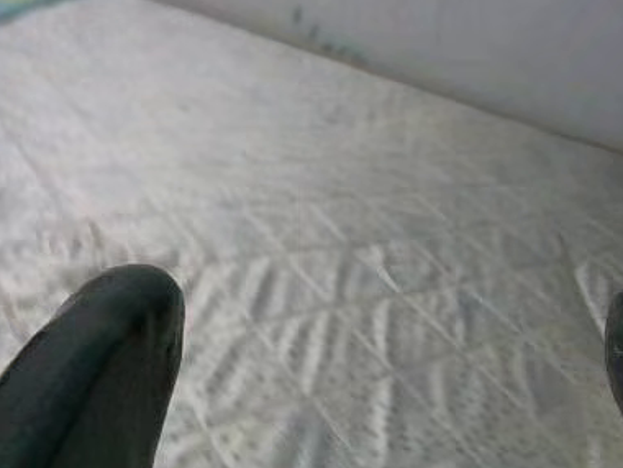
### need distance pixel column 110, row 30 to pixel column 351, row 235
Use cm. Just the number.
61.7

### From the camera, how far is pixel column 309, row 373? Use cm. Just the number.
57.7

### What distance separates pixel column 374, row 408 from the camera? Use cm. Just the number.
56.1

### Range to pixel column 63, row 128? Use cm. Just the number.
82.7

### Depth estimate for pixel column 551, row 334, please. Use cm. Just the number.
72.4

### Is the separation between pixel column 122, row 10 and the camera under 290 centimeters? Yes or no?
Yes.

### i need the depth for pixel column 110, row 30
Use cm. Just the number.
113.7

